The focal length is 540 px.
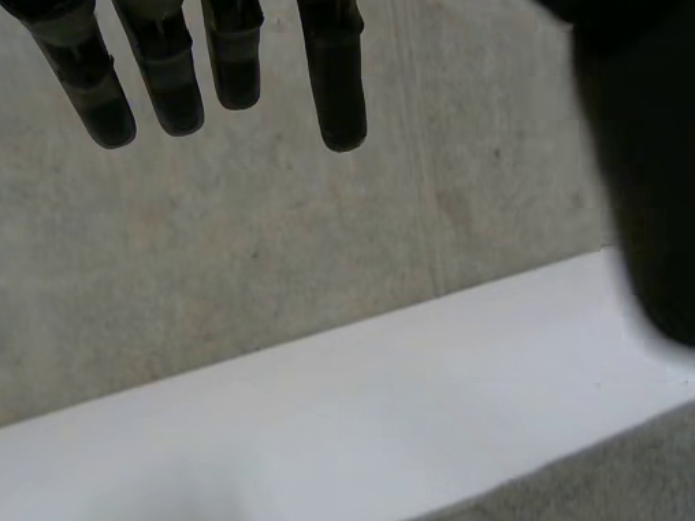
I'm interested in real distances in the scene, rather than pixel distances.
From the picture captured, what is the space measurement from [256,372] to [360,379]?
0.114m

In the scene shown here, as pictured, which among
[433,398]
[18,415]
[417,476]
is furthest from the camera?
[18,415]

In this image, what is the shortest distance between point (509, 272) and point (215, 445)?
430mm

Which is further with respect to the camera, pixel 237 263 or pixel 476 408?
pixel 237 263

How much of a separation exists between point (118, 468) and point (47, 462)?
0.234ft

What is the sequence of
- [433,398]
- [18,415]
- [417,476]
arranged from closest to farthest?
[417,476] < [433,398] < [18,415]

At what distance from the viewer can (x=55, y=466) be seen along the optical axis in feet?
1.299

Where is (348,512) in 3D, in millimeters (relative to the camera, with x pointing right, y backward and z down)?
(0, -291, 139)

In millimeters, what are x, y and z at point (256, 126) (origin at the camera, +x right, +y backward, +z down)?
(-91, -541, -134)

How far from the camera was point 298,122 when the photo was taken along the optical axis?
1.825ft

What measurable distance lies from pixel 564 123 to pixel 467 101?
0.143 meters

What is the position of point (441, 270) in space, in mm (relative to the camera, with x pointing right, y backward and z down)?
(110, -637, 12)

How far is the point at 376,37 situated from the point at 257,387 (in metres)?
0.381

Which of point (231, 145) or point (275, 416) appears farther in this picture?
point (231, 145)

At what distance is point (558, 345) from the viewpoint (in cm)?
45.0

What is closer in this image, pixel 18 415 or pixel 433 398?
pixel 433 398

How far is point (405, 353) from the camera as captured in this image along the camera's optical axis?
1.632 feet

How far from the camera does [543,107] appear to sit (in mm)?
663

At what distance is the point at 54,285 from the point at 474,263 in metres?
0.455

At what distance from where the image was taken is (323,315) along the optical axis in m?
0.590

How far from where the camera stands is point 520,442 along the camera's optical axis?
32.6 cm

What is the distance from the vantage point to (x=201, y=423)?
1.399ft

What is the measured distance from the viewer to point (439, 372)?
0.446 meters
